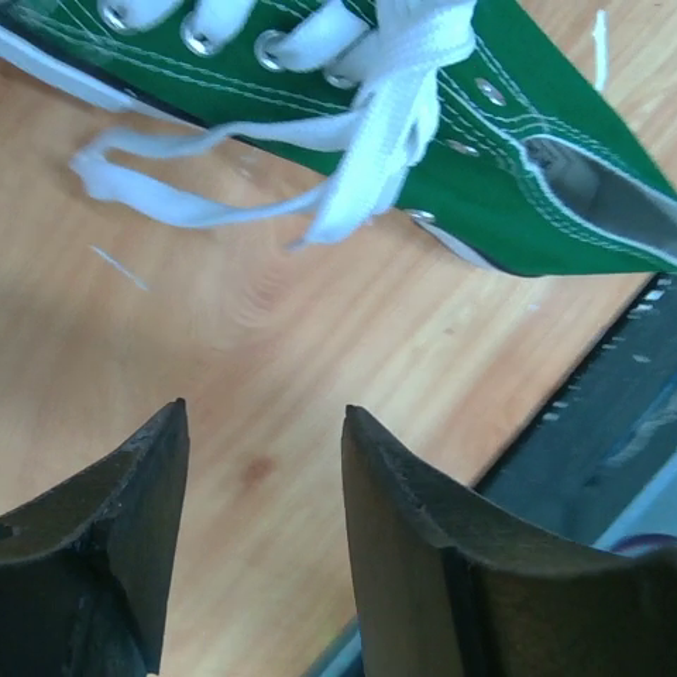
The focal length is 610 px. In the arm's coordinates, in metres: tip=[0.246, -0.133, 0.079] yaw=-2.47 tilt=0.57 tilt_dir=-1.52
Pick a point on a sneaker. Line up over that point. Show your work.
Sneaker: pixel (419, 98)
Going straight down, the gripper lands at: (190, 309)
Error right in the image: about 0.032 m
Error up in the image: about 0.073 m
Image right, in the arm's axes = (cos(yaw), sin(yaw)) = (cos(-2.47), sin(-2.47)) = (-0.783, -0.622)
Image up, in the arm's axes = (-sin(yaw), cos(yaw)) = (0.622, -0.783)
Move = error right * image right + error up * image up = 0.032 * (-0.783, -0.622) + 0.073 * (0.622, -0.783) = (0.020, -0.077) m
Goal = tip + move = (0.246, -0.133) + (0.020, -0.077) = (0.266, -0.210) m
Distance to move = sqrt(0.020^2 + (-0.077)^2) = 0.080 m
Lined up before moving (within 0.02 m)? 0.080 >= 0.02, so no
